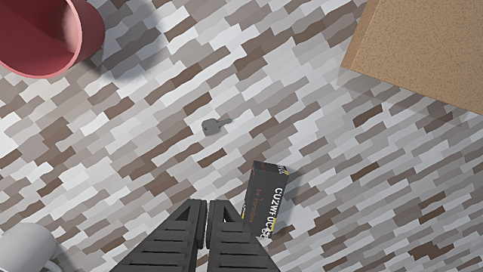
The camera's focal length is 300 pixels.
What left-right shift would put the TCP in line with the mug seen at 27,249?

Left by 270mm.

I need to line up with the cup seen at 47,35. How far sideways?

Left by 210mm.

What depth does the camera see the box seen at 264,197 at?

401mm.

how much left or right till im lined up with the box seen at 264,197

Right by 40mm.

